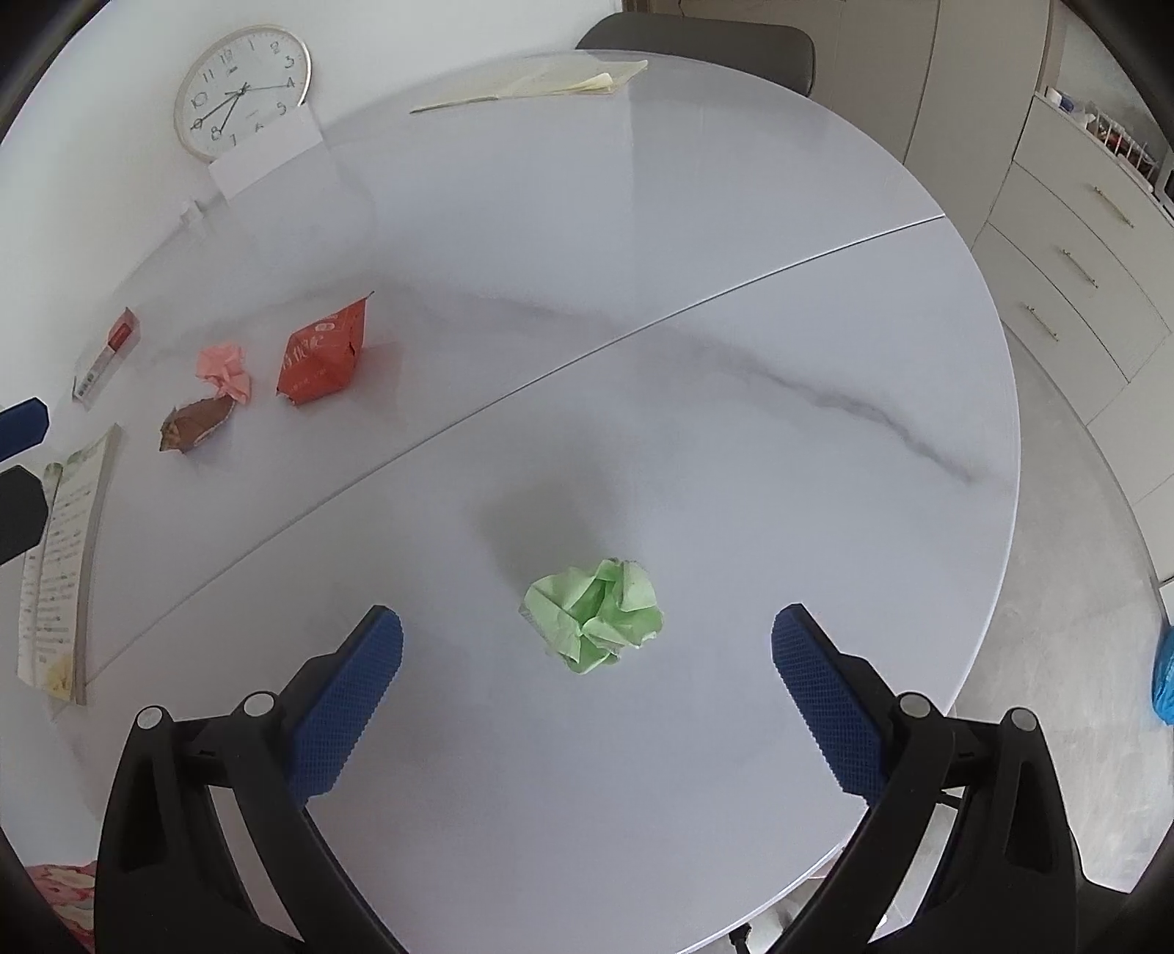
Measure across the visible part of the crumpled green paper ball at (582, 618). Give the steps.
Physical size ~ 3.8 cm
Endpoints: (538, 634), (655, 594)
Size in the image = sqrt((655 - 538)**2 + (634 - 594)**2) = 124 px
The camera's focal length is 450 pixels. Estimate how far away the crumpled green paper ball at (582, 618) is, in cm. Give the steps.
Distance = focal length * physical size / size in the image = 450 * 3.8 / 124 = 13.8 cm
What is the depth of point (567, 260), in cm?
23.9
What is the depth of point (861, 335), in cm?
20.0
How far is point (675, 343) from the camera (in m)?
0.205
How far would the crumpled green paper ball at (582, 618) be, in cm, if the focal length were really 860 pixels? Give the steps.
Distance = focal length * physical size / size in the image = 860 * 3.8 / 124 = 26.4 cm
